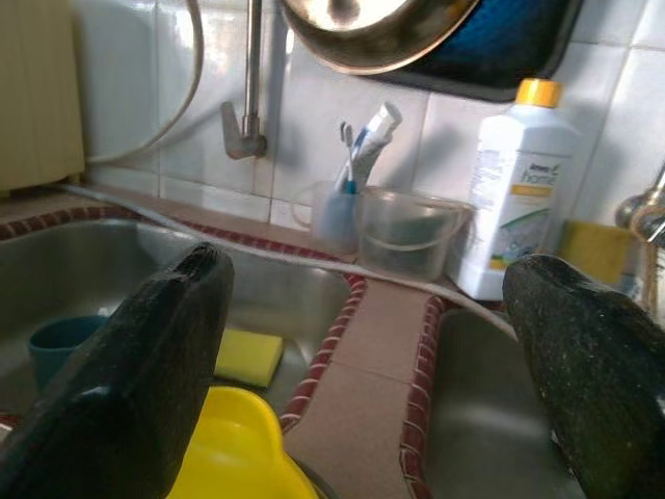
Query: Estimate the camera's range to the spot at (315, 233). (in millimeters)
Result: 534 millimeters
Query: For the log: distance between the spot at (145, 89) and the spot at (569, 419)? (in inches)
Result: 26.3 inches
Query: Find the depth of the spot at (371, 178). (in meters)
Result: 0.547 meters
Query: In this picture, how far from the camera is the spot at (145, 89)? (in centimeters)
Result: 60.5 centimeters
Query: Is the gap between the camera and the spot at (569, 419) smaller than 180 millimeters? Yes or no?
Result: yes
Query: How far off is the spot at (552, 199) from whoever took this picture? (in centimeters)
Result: 42.4 centimeters
